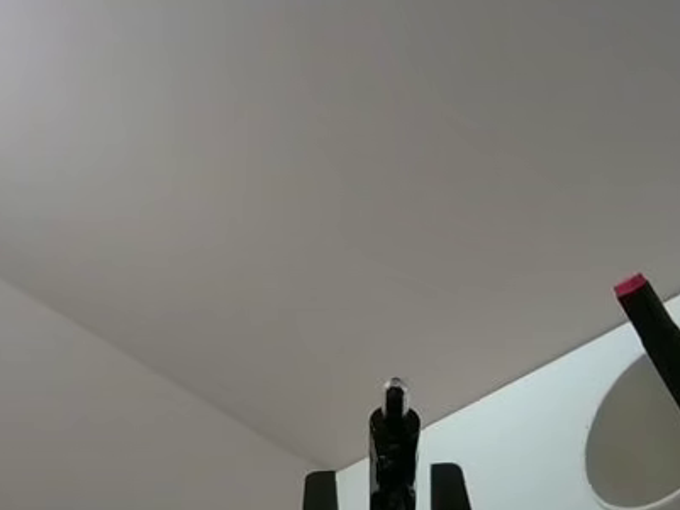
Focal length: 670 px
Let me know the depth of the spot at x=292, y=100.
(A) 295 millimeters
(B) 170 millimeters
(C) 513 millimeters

C

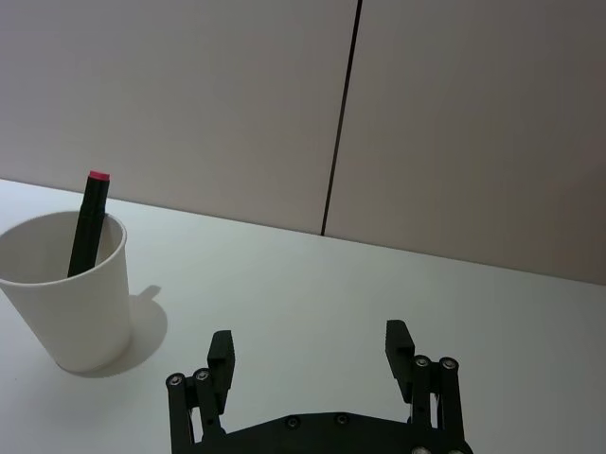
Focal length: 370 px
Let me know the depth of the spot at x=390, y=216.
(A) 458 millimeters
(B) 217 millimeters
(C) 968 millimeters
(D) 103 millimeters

A

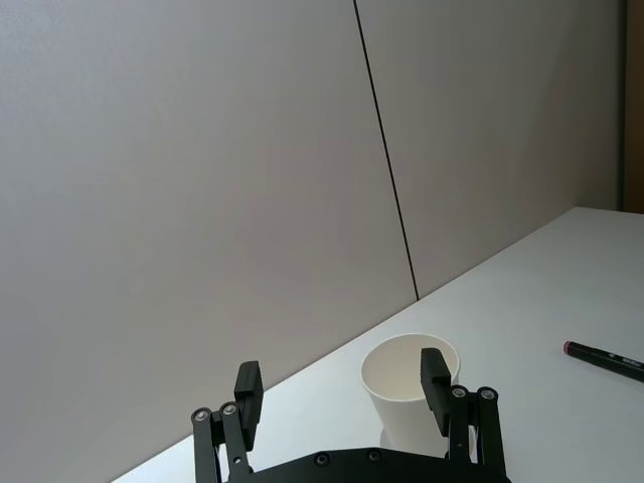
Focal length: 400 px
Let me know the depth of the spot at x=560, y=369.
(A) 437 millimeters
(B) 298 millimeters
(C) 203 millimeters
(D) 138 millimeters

A

